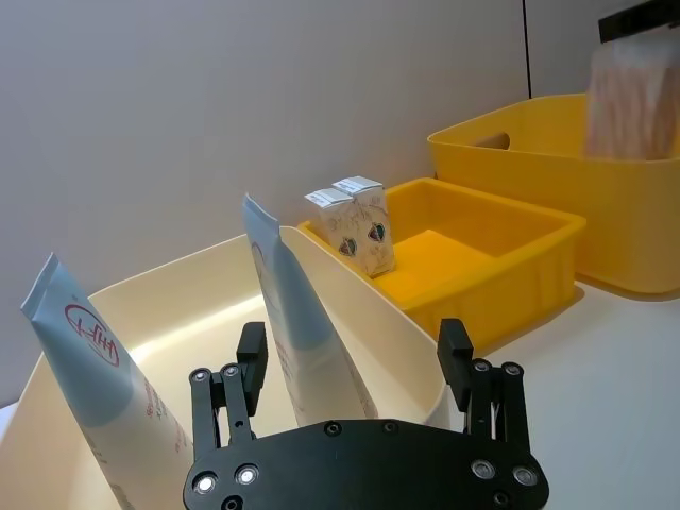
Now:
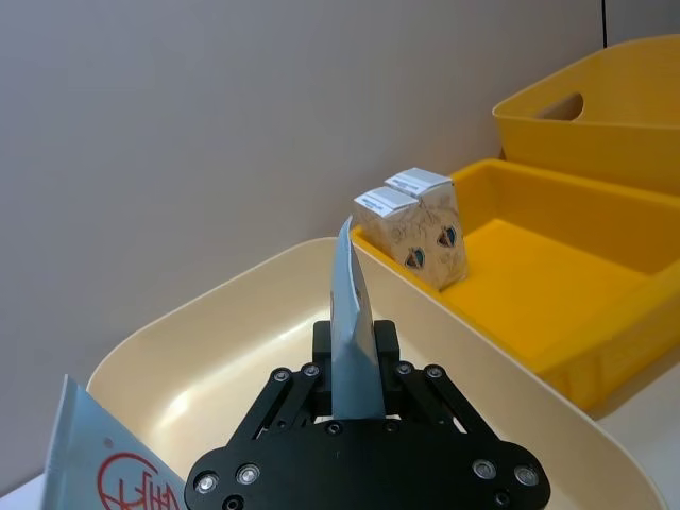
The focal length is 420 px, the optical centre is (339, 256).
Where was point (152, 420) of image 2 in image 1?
hidden
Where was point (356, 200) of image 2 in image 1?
[306, 196]
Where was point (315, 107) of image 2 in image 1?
[278, 117]
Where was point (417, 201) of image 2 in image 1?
[351, 198]
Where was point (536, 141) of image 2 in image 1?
[456, 162]
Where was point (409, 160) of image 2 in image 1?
[354, 170]
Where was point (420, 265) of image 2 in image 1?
[352, 252]
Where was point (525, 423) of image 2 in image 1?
[398, 353]
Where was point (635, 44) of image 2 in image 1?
[550, 98]
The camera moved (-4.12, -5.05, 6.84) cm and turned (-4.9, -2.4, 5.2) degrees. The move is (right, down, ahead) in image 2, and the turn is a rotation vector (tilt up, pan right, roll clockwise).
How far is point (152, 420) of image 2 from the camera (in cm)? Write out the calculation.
Same point in image 1: hidden, so can't triangulate
Depth by eye: about 37.0 cm
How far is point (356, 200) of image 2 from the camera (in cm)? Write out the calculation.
Same point in image 1: (306, 196)
Lens distortion: small
With the camera's turn undone = (306, 196) rotated by (4.9, 2.4, -5.2) degrees = (316, 162)
Parallax in x = 316 - 356 = -40 px
Pixels from centre = 316 - 339 = -23 px
Depth = (focal length * move right - pixels from centre * move ahead) / parallax = (420 * (-4.12) - (-23) * 6.84) / (-40) = (-1730.4 - (-157.32)) / (-40) = -1573.08 / (-40) = 39.3 cm
